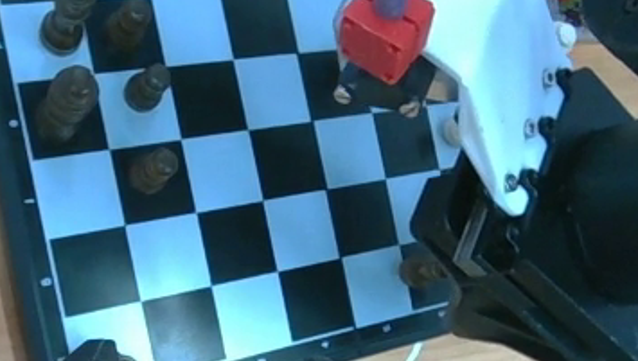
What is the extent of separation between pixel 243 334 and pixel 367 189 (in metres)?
0.092

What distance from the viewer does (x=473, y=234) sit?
236mm

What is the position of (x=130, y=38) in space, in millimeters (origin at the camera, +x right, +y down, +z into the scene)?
(-78, -58, 318)

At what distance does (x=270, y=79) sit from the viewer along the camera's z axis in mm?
354

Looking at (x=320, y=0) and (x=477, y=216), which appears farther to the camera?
(x=320, y=0)

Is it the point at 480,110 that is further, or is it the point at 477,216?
the point at 477,216

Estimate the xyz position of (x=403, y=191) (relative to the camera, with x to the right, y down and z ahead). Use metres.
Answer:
(0.038, 0.006, 0.379)

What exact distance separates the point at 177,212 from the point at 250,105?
6.0cm

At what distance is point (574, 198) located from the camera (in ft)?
0.801

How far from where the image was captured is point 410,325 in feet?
1.206

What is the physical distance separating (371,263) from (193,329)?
0.302 feet

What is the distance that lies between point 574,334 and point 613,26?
0.446 feet

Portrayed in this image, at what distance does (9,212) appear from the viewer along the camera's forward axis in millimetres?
289

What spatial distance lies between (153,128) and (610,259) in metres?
0.182

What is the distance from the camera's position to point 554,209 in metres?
0.245

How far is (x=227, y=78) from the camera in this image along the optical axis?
34.5cm

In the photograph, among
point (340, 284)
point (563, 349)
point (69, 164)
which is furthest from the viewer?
point (340, 284)

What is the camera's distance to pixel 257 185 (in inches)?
13.48

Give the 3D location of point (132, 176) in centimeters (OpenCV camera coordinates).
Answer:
(-7.7, -0.1, 31.4)

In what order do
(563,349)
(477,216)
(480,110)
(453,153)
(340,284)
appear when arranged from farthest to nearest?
(453,153) > (340,284) > (563,349) > (477,216) > (480,110)

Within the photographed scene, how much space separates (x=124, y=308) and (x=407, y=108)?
0.148m

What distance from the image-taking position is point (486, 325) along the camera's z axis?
32.0 centimetres
